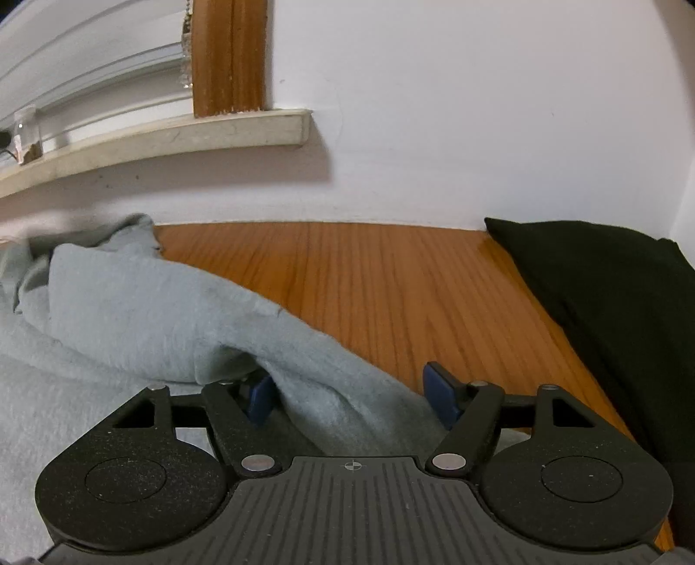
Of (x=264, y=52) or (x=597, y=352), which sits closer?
(x=597, y=352)

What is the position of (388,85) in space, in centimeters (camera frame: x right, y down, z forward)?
(3.1, -18.0, 24.8)

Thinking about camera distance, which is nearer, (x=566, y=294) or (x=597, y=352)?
(x=597, y=352)

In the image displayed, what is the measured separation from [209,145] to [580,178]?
14.93 inches

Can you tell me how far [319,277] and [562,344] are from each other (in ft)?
0.59

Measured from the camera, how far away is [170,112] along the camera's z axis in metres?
0.32

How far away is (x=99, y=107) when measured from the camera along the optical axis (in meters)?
0.30

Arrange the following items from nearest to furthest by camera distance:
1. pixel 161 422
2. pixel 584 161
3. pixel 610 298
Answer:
pixel 161 422, pixel 610 298, pixel 584 161

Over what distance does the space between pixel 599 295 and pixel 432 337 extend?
147 mm

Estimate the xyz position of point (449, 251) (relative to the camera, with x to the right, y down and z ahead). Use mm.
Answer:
(86, -34, 284)

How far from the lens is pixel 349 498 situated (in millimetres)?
47

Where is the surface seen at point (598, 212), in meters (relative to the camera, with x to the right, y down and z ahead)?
(0.298, -0.094, 0.307)

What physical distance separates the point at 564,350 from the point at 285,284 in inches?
7.90

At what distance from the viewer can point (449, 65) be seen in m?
0.24

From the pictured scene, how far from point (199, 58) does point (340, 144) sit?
0.16 metres

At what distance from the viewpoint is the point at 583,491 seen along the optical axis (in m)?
0.04

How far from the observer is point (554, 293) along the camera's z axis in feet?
0.70

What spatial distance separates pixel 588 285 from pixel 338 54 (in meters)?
0.29

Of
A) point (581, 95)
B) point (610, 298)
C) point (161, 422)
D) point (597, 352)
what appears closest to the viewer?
point (161, 422)

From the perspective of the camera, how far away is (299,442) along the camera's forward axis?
117 millimetres

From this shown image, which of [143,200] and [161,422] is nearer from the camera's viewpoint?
[161,422]

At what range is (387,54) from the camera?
23.2 centimetres

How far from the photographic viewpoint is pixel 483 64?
0.761 feet
